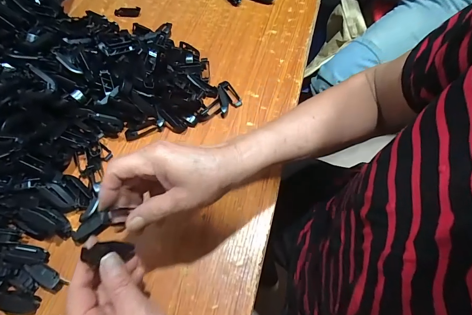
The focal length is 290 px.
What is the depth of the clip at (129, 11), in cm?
60.4
